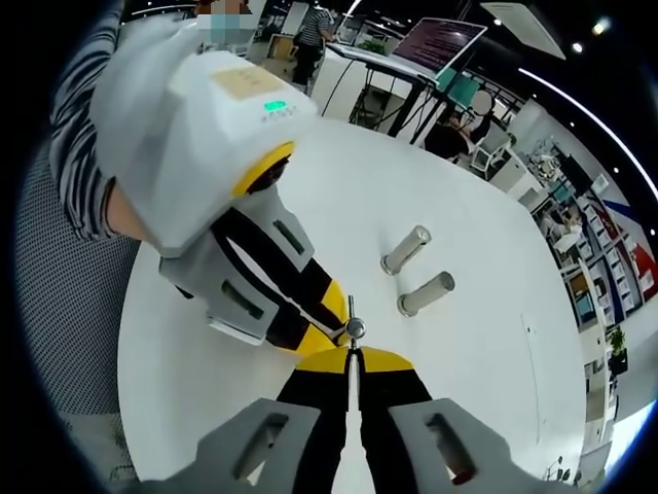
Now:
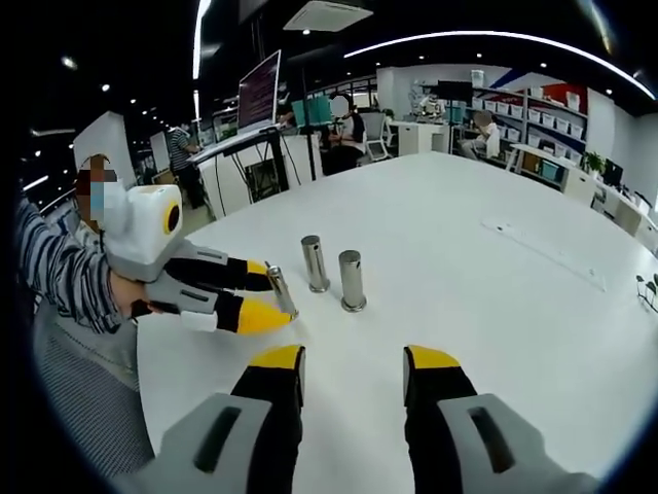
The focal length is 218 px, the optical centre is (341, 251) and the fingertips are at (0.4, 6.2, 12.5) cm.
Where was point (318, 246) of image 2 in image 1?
[424, 243]
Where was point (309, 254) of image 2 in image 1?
[411, 243]
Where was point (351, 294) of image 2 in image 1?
[414, 301]
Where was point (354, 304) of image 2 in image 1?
[408, 309]
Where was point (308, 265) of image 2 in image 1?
[401, 247]
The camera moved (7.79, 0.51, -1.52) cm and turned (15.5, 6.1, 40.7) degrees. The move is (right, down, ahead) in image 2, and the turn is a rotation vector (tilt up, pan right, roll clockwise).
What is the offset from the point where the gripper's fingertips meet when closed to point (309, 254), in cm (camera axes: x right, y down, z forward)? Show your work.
In image 1: (411, 243)
Lens distortion: small
With the camera's turn undone = (411, 243) rotated by (-15.5, -6.1, -40.7) degrees = (386, 262)
Parallax in x = 386 - 309 = 77 px
Pixels from centre = 386 - 341 = 45 px
Depth = (focal length * move right - pixels from centre * move ahead) / parallax = (218 * 7.79 - 45 * (-1.52)) / 77 = (1698.22 - (-68.4)) / 77 = 1766.62 / 77 = 22.9 cm
Right of the camera = (x - centre x) * depth / focal length = (309 - 341) * 22.9 / 218 = -3.4 cm
Down from the camera = (y - centre y) * depth / focal length = (254 - 251) * 22.9 / 218 = 0.3 cm
From the fingertips = (right, down, depth) - fingertips = (-3.4, 0.3, 22.9) - (0.4, 6.2, 12.5) = (-3.8, -5.9, 10.4) cm
Between the fingers? no
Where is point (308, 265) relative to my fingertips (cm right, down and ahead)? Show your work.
In image 1: (401, 247)
Lens distortion: small
With the camera's turn undone = (401, 247) rotated by (-15.5, -6.1, -40.7) degrees = (382, 271)
Parallax in x = 382 - 308 = 74 px
Pixels from centre = 382 - 341 = 41 px
Depth = (focal length * move right - pixels from centre * move ahead) / parallax = (218 * 7.79 - 41 * (-1.52)) / 74 = (1698.22 - (-62.32)) / 74 = 1760.54 / 74 = 23.8 cm
Right of the camera = (x - centre x) * depth / focal length = (308 - 341) * 23.8 / 218 = -3.6 cm
Down from the camera = (y - centre y) * depth / focal length = (265 - 251) * 23.8 / 218 = 1.5 cm
From the fingertips = (right, down, depth) - fingertips = (-3.6, 1.5, 23.8) - (0.4, 6.2, 12.5) = (-4.0, -4.7, 11.3) cm
Between the fingers? no
